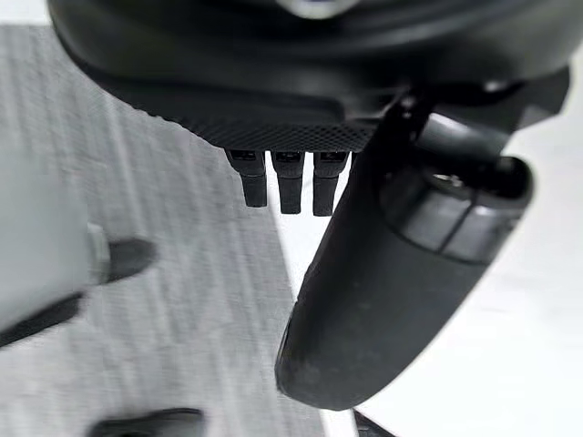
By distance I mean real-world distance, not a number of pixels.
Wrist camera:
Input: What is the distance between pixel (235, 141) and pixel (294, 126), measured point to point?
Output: 2.3 cm.
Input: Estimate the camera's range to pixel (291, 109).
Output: 5.6 cm.
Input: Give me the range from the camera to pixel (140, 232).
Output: 52.2 cm.
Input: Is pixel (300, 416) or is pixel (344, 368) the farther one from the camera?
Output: Pixel (300, 416).
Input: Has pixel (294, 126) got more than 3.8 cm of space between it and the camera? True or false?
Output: True.
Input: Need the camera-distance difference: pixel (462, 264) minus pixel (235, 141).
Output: -3.4 cm.
